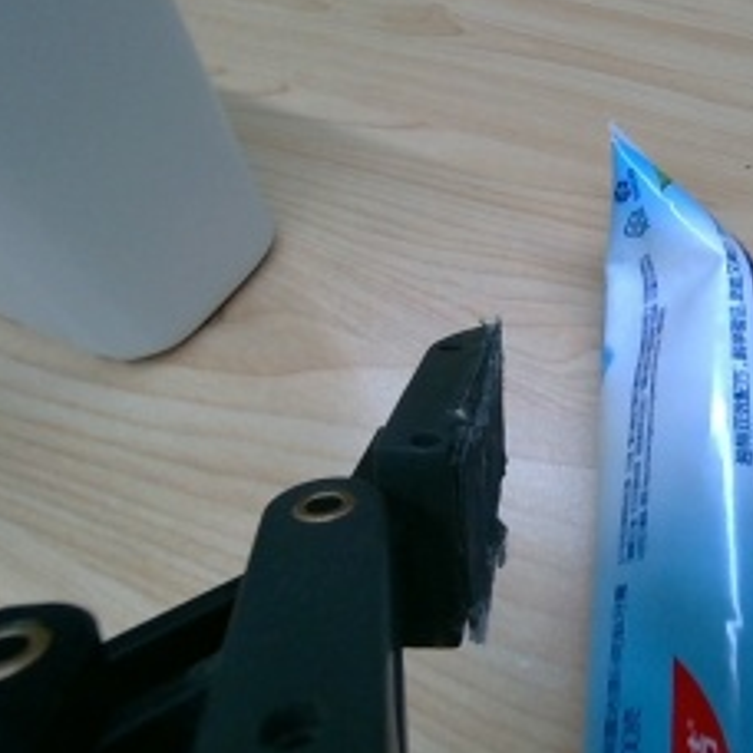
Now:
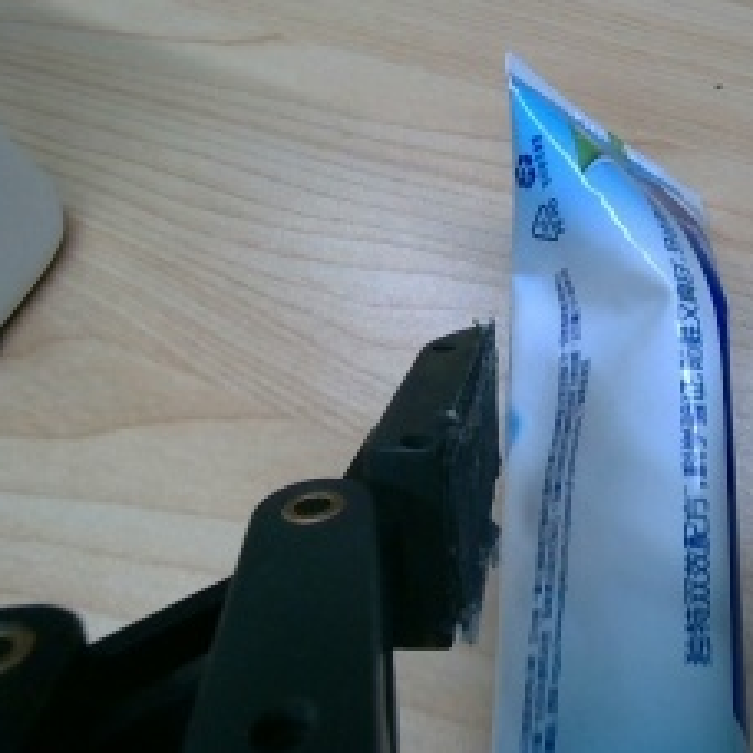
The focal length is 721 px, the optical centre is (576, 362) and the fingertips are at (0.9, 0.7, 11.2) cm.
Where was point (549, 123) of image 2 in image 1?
[637, 162]
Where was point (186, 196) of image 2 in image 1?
[357, 223]
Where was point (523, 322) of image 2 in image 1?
[615, 292]
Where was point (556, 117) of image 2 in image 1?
[641, 160]
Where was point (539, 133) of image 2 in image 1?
[631, 167]
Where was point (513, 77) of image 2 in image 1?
[613, 134]
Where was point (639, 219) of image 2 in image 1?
[700, 220]
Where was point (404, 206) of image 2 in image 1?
[518, 235]
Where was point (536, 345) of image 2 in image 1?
[625, 305]
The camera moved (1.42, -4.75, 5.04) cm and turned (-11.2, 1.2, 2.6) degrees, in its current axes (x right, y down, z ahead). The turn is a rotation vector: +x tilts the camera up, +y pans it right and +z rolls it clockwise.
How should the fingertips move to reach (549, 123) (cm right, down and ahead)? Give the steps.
Match in image 1: (637, 162)
Lens distortion: small
Corrected for the turn = (637, 162) rotated by (11.2, -1.2, -2.6) degrees = (613, -3)
Disparity in y = -3 - 123 = -126 px
Pixels from centre = -3 - 362 = -365 px
Depth = (focal length × move down - pixels from centre × move ahead) / disparity = (721 × (-4.75) - (-365) × 5.04) / (-126) = (-3424.75 - (-1839.6)) / (-126) = -1585.15 / (-126) = 12.6 cm
Right of the camera = (x - centre x) × depth / focal length = (549 - 576) × 12.6 / 721 = -0.5 cm
Down from the camera = (y - centre y) × depth / focal length = (123 - 362) × 12.6 / 721 = -4.2 cm
From the fingertips = (right, down, depth) - fingertips = (-0.5, -4.2, 12.6) - (0.9, 0.7, 11.2) = (-1.4, -4.9, 1.4) cm
Is that point where the fingertips would close? no
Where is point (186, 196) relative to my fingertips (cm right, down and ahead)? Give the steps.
Match in image 1: (357, 223)
Lens distortion: small
Corrected for the turn = (357, 223) rotated by (11.2, -1.2, -2.6) degrees = (317, 79)
Disparity in x = 317 - 186 = 131 px
Pixels from centre = 317 - 576 = -259 px
Depth = (focal length × move right - pixels from centre × move ahead) / disparity = (721 × 1.42 - (-259) × 5.04) / 131 = (1023.82 - (-1305.36)) / 131 = 2329.18 / 131 = 17.8 cm
Right of the camera = (x - centre x) × depth / focal length = (186 - 576) × 17.8 / 721 = -9.6 cm
Down from the camera = (y - centre y) × depth / focal length = (196 - 362) × 17.8 / 721 = -4.1 cm
From the fingertips = (right, down, depth) - fingertips = (-9.6, -4.1, 17.8) - (0.9, 0.7, 11.2) = (-10.5, -4.8, 6.6) cm
Is that point where the fingertips would close? no
